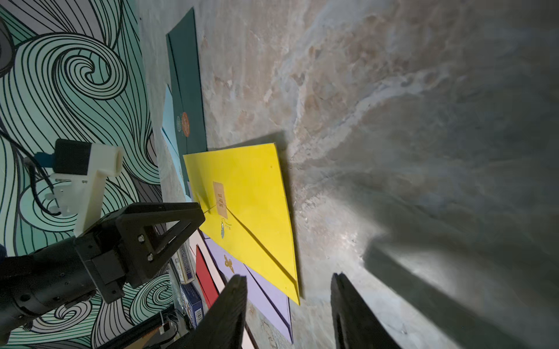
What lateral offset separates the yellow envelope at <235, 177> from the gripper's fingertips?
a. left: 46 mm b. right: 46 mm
a.
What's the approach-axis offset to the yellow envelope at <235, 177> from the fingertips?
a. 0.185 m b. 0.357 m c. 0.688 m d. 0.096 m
d.
